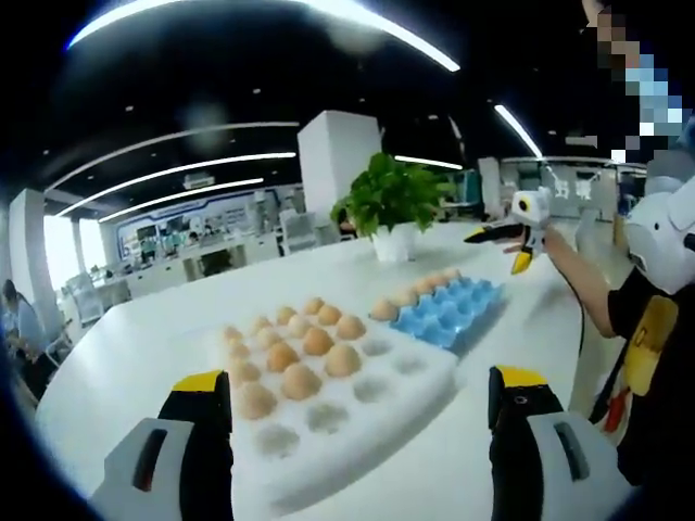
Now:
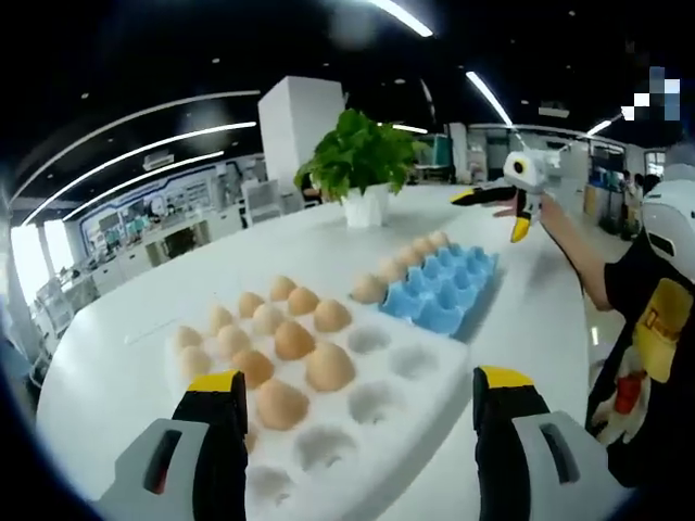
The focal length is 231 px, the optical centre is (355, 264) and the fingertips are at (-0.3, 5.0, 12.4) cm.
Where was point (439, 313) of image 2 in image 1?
[439, 331]
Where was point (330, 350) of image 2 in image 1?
[345, 350]
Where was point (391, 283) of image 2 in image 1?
[403, 307]
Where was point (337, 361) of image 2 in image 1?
[348, 358]
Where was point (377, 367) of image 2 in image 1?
[380, 364]
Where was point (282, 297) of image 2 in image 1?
[314, 313]
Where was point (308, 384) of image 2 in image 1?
[325, 372]
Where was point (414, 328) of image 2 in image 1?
[416, 341]
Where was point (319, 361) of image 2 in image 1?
[335, 357]
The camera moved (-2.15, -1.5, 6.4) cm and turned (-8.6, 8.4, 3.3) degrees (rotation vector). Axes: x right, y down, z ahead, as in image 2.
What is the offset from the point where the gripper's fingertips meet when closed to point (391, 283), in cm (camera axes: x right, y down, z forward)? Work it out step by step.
In image 1: (403, 307)
Lens distortion: too large to triangulate
Estimated depth ≈ 29.3 cm
Right of the camera = (x − centre x) × depth ÷ focal length = (391 − 355) × 29.3 ÷ 231 = 4.6 cm
Down from the camera = (y − centre y) × depth ÷ focal length = (283 − 264) × 29.3 ÷ 231 = 2.4 cm
Offset = (right, down, depth) − fingertips = (4.6, 2.4, 29.3) − (-0.3, 5.0, 12.4) = (4.9, -2.6, 16.9) cm
Would closing now pinch that exact spot? no
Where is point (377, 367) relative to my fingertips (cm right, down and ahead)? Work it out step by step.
In image 1: (380, 364)
Lens distortion: small
With the camera's turn undone = (380, 364) rotated by (8.6, -8.4, -3.3) degrees = (350, 324)
Shift in y = 324 − 367 = -43 px
Pixels from centre = 324 − 264 = 60 px
Depth = (focal length × move down − pixels from centre × move ahead) ÷ shift = (231 × (-1.5) − 60 × 6.4) ÷ (-43) = (-346.5 − 384) ÷ (-43) = -730.5 ÷ (-43) = 17.0 cm
Right of the camera ≈ 1.7 cm
Down from the camera ≈ 8.1 cm
Offset = (right, down, depth) − fingertips = (1.7, 8.1, 17.0) − (-0.3, 5.0, 12.4) = (2.0, 3.1, 4.6) cm
Would closing now pinch that exact spot? no
